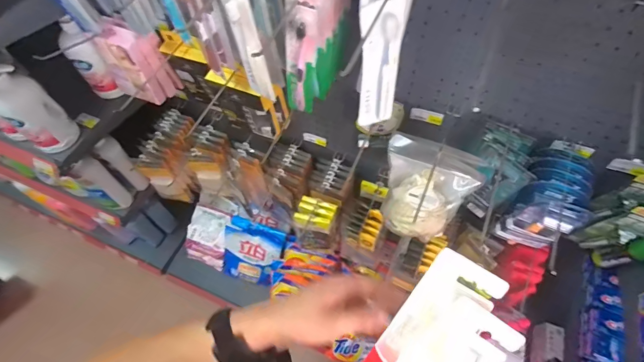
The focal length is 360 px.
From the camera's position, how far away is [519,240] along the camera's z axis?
0.66 m

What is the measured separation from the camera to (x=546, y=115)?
600 mm

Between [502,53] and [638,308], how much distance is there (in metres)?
0.48

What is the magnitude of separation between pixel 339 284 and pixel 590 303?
65.9cm

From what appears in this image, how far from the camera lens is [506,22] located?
19.69 inches

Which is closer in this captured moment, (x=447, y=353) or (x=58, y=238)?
(x=447, y=353)

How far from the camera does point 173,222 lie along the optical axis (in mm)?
1396

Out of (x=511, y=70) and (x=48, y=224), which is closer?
(x=511, y=70)

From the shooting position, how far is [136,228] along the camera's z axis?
4.162 feet

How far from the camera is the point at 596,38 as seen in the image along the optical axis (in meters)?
0.47

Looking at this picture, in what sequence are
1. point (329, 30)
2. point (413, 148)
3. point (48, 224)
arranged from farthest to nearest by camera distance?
1. point (48, 224)
2. point (413, 148)
3. point (329, 30)

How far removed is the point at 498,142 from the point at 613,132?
16.5 cm

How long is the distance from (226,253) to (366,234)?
0.61 meters

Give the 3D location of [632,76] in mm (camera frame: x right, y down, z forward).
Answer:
(416, -141, 486)

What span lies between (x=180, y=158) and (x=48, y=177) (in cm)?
40.8

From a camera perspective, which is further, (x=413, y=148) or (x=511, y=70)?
(x=413, y=148)

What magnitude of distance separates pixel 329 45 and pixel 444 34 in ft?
0.58

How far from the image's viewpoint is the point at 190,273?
1342mm

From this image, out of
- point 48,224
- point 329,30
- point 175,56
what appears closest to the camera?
point 329,30

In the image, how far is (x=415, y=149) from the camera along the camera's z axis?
25.30 inches

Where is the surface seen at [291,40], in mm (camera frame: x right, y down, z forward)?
(-43, -194, 499)

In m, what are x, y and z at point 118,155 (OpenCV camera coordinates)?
(-0.561, -0.071, 0.996)

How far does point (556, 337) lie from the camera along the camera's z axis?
0.86 metres
